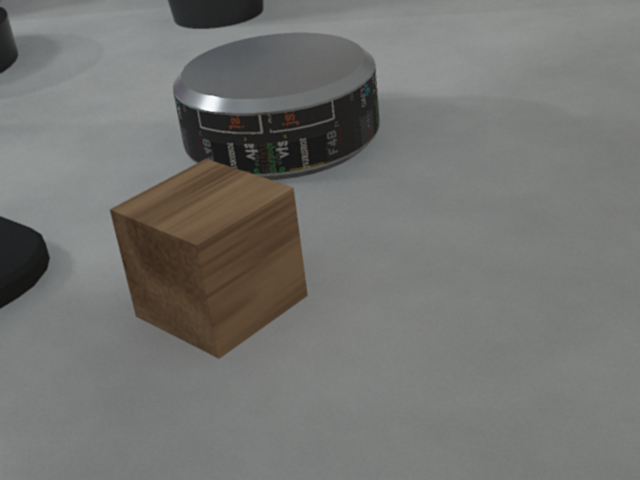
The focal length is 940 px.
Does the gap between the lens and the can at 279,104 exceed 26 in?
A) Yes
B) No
B)
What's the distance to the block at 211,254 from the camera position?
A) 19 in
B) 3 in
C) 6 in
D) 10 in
D)
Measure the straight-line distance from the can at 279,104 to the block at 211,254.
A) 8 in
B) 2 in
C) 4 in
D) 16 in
C)
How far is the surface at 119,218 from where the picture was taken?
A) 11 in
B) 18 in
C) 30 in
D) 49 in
A)
